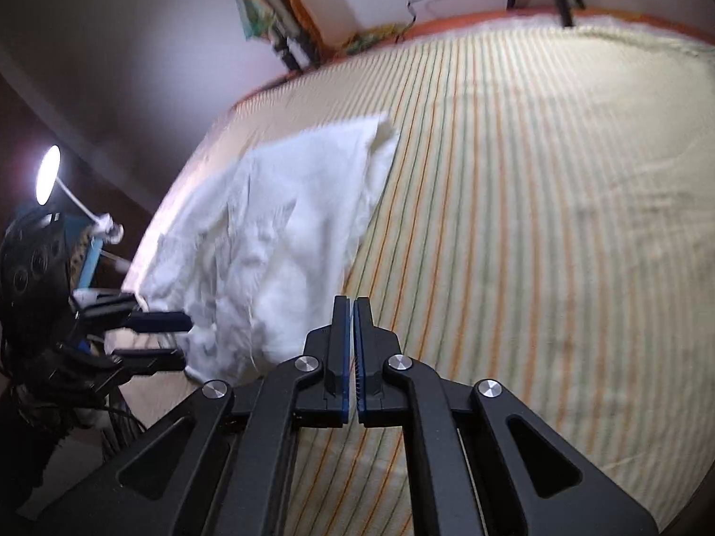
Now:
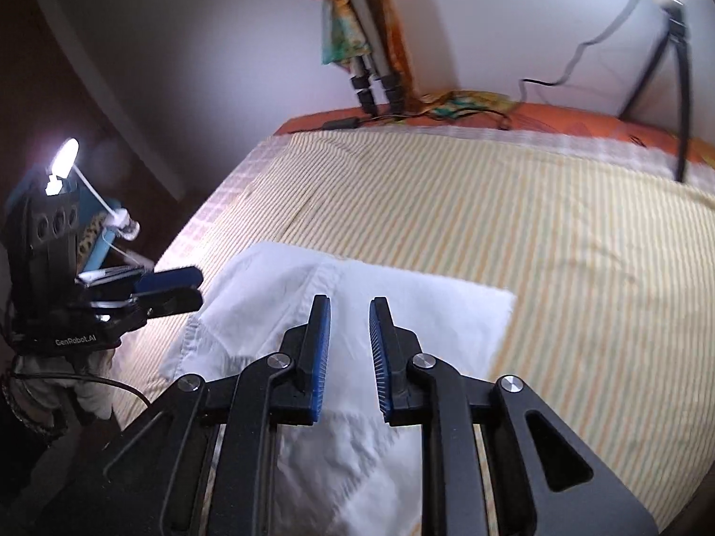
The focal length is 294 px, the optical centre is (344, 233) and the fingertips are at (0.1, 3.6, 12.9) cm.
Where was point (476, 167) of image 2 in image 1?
[378, 72]
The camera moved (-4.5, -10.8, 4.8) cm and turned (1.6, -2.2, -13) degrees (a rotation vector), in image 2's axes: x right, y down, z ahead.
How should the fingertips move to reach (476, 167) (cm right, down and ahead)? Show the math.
In image 1: (378, 72)
Lens distortion: too large to triangulate
Depth by eye ~ 27.3 cm
Right of the camera ~ 13.4 cm
Down from the camera ~ -6.7 cm
Offset = (right, down, depth) - fingertips = (13.4, -6.7, 27.3) - (0.1, 3.6, 12.9) = (13.3, -10.3, 14.4) cm
If I closed now, would that point be between the fingertips? no
